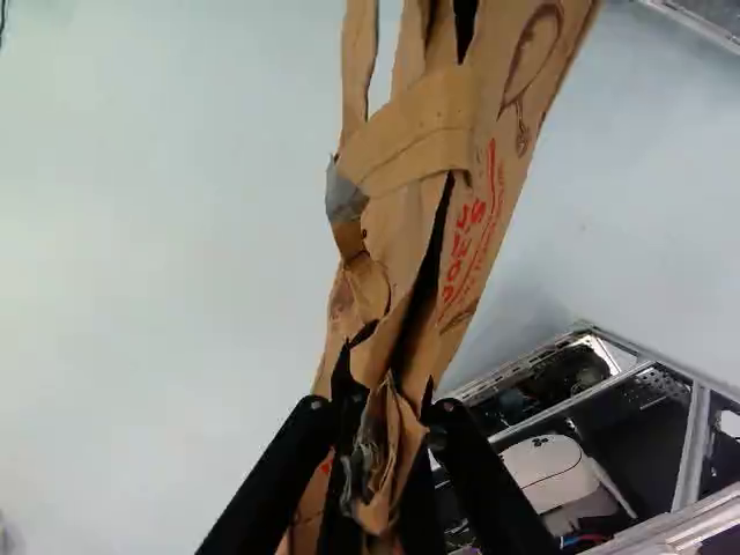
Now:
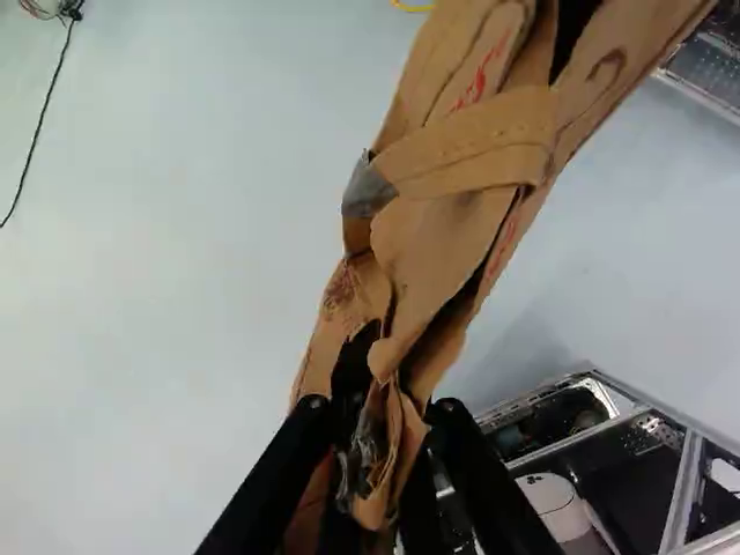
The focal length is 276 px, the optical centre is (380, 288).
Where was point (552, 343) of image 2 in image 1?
[550, 304]
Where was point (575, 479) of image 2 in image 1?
[580, 437]
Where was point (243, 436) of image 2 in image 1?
[250, 421]
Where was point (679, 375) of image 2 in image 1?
[677, 324]
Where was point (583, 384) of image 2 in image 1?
[583, 341]
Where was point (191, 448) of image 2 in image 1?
[201, 437]
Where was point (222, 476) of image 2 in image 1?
[235, 461]
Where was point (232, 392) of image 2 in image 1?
[234, 381]
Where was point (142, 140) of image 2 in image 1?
[98, 125]
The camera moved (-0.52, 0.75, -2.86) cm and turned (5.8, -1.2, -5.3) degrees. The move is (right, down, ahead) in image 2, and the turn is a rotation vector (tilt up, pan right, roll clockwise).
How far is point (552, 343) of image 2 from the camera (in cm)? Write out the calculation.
Match in image 1: (550, 304)
Lens distortion: small
With the camera's turn undone = (550, 304) rotated by (-5.8, 1.2, 5.3) degrees = (557, 349)
Shift in y = 349 - 343 = 6 px, too small to triangulate
Estimated depth ≈ 75.6 cm
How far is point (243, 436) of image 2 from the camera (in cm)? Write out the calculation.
Match in image 1: (250, 421)
Lens distortion: small
With the camera's turn undone = (250, 421) rotated by (-5.8, 1.2, 5.3) degrees = (237, 442)
Shift in x = 237 - 243 = -6 px, too small to triangulate
Estimated depth ≈ 98.0 cm
